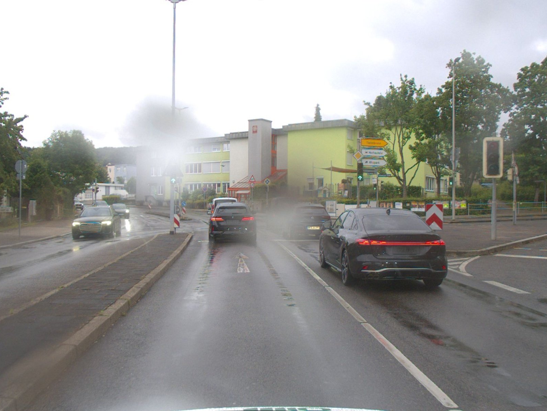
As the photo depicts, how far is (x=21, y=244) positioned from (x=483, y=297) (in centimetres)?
1779

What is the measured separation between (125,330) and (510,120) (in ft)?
184

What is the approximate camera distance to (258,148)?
76.4m

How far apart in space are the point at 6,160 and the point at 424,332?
4023cm

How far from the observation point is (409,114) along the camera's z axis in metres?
52.7

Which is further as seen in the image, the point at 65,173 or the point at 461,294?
the point at 65,173

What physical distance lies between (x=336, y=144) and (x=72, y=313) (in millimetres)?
66589

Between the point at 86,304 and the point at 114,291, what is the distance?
1.21 meters

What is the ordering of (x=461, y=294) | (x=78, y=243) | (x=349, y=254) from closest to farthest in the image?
(x=461, y=294), (x=349, y=254), (x=78, y=243)

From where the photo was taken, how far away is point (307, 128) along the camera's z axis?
74.1 m

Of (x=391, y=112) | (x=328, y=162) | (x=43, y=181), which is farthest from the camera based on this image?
(x=328, y=162)

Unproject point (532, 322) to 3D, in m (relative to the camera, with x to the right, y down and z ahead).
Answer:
(3.38, 1.46, 7.32)

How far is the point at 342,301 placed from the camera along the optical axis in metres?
8.60

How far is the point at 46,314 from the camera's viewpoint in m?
6.53

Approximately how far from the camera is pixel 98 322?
248 inches

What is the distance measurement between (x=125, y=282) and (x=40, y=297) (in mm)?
1390

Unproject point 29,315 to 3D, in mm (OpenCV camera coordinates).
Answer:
(-2968, 1275, 6640)

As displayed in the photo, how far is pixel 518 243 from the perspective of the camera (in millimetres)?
18550

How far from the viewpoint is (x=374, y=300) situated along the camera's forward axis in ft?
31.2

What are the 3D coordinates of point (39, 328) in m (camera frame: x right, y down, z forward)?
(-2.48, 1.25, 5.81)

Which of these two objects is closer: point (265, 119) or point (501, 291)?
point (501, 291)

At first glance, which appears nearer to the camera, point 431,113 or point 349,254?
point 349,254

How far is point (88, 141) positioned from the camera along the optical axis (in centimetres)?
5521
